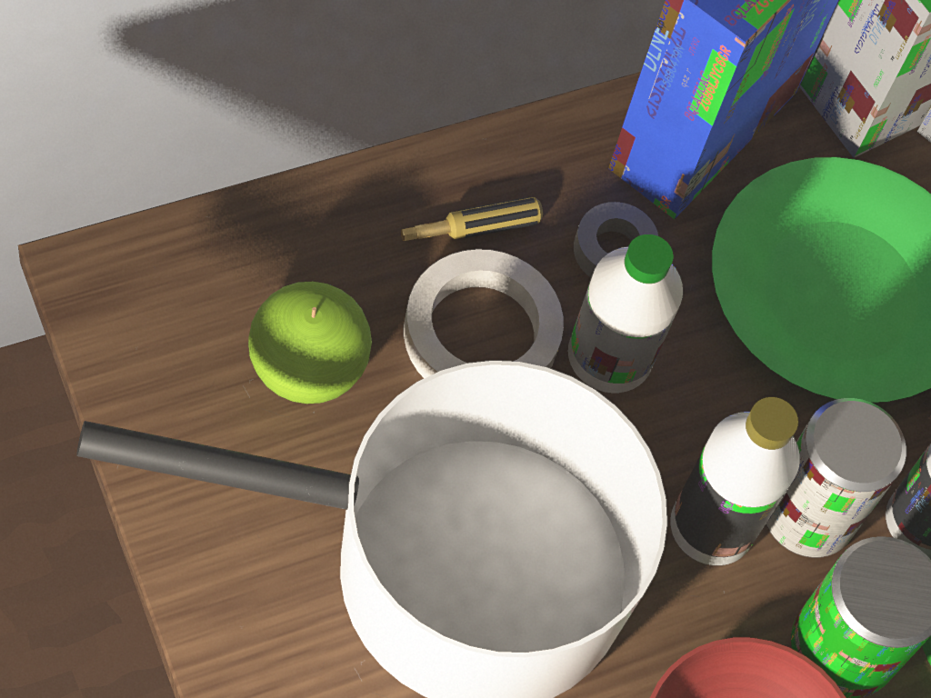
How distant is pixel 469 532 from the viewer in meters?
1.462

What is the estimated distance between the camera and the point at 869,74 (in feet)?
5.166

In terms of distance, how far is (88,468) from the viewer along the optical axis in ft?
7.240

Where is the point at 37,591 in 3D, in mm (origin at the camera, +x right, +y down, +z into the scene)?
(-421, 238, 2141)

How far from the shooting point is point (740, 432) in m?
1.359

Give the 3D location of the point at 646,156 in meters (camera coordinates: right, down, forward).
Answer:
(0.131, -0.138, 1.566)

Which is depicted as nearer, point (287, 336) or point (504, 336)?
point (287, 336)

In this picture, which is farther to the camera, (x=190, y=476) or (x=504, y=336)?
(x=504, y=336)

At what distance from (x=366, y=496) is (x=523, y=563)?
0.375 feet

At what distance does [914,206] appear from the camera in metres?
1.608

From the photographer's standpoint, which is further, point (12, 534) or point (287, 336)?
point (12, 534)

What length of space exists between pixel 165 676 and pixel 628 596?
2.658 ft

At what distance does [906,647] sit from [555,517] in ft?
0.838

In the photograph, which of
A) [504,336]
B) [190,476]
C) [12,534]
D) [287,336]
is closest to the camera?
[190,476]

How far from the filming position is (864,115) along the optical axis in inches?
63.17

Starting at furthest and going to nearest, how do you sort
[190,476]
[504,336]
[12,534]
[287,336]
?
[12,534], [504,336], [287,336], [190,476]

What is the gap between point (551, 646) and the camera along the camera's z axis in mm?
1432

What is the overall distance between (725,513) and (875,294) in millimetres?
268

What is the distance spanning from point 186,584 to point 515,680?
0.761 feet

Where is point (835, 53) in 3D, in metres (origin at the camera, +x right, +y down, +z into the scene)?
(0.272, -0.218, 1.603)

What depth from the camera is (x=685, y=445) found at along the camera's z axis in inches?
59.66

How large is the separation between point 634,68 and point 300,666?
1026mm

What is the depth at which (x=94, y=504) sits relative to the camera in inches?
86.21
